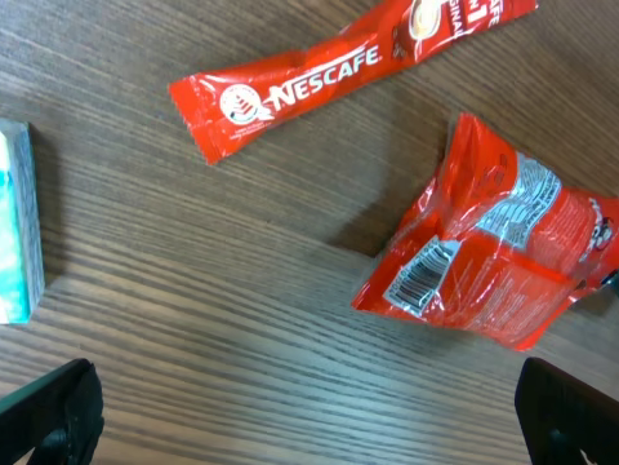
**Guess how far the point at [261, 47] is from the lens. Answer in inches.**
6.5 inches.

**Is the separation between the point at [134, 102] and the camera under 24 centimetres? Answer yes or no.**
Yes.

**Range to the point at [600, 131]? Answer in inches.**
8.9 inches.

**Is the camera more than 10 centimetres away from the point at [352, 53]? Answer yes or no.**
Yes.

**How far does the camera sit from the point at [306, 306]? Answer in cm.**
22.0 centimetres.

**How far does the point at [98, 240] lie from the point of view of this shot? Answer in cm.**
17.8 centimetres.

